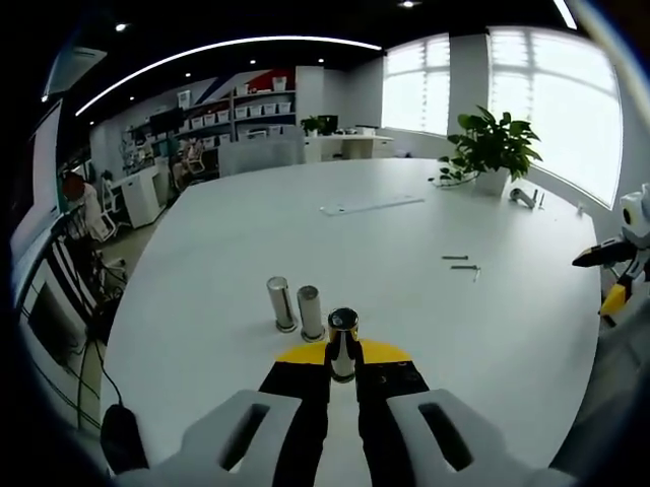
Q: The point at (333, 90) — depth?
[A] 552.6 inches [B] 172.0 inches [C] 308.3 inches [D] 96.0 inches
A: B
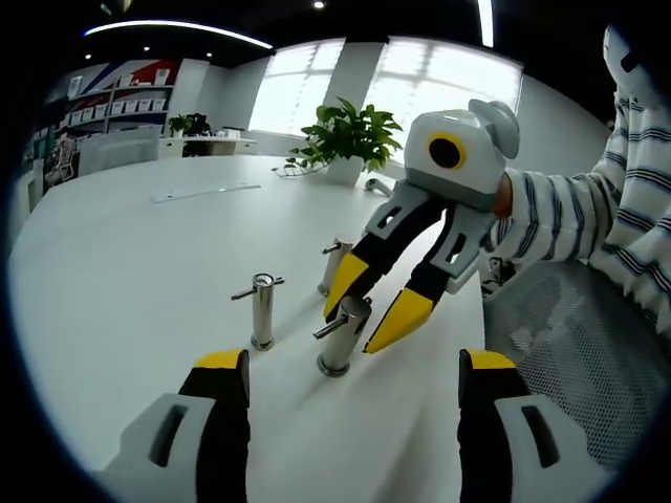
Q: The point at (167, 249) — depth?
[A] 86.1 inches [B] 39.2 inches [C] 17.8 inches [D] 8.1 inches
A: D
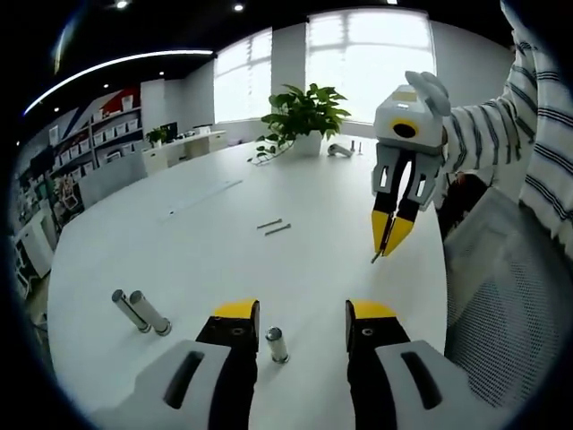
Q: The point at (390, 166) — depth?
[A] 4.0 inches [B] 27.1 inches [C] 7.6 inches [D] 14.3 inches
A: C
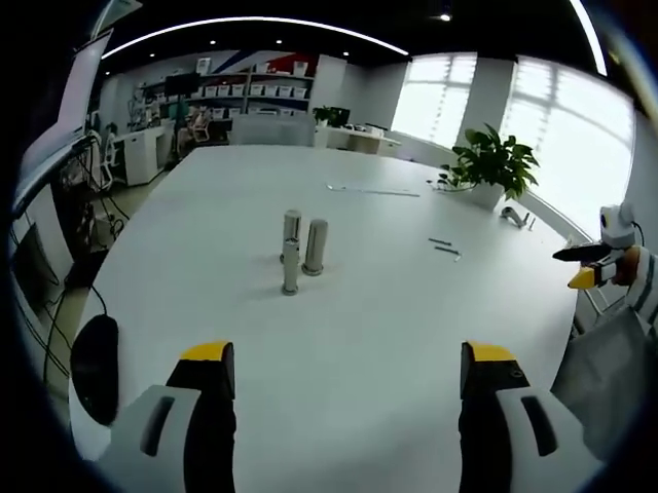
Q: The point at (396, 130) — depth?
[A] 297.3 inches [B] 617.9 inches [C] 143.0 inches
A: C
